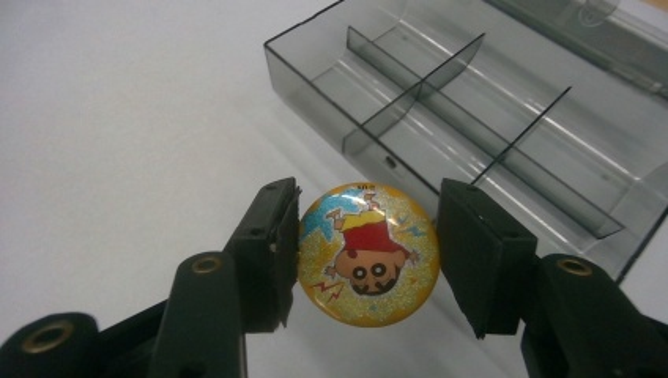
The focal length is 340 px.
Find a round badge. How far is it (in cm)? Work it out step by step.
Location: (367, 266)
Endpoints: (368, 183), (368, 326)
Size in the image = 326 - 183 = 143 px
Real size ≈ 3.7 cm
Depth = focal length · real size / size in the image = 340 · 3.7 / 143 = 8.8 cm
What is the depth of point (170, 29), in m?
0.244
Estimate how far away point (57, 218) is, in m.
0.177
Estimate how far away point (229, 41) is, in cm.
23.9
